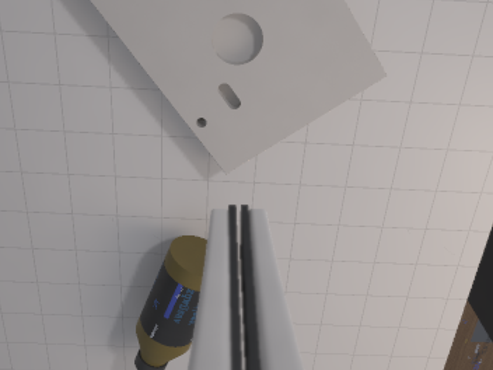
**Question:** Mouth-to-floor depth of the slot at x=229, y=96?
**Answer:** 0.8cm

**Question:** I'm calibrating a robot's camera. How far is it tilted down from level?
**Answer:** 61 deg

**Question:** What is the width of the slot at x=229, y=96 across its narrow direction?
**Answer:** 0.9cm

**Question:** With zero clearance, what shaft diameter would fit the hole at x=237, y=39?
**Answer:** 3.6cm

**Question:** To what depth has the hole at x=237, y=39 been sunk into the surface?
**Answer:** 0.7cm

